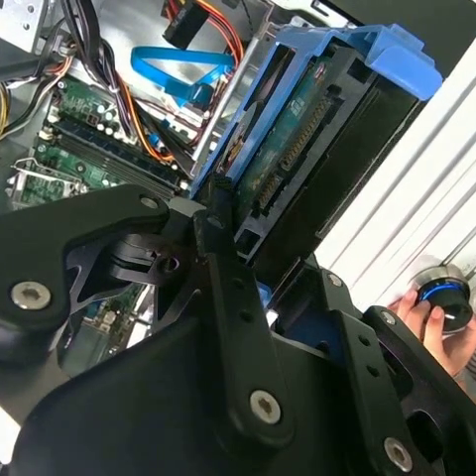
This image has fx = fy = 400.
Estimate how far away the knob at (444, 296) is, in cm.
45.2
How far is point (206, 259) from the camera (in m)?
0.095
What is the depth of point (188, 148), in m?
0.348
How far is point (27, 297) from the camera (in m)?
0.066
